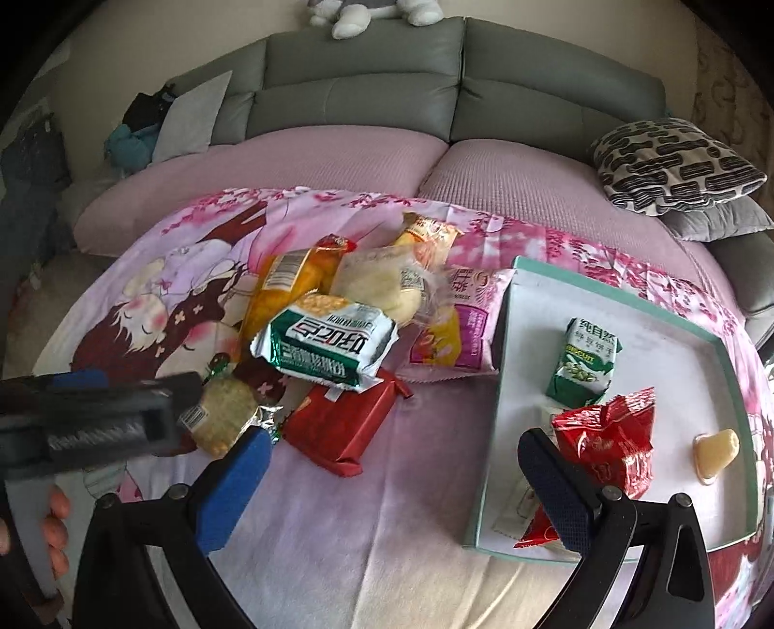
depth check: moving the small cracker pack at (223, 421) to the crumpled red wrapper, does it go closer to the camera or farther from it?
closer
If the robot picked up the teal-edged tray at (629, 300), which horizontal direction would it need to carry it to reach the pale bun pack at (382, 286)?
left
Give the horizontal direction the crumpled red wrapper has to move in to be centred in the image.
left
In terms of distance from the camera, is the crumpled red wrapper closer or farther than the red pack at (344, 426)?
closer
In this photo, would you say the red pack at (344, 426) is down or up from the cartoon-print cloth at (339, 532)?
up
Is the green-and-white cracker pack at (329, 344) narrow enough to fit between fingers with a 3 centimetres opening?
no
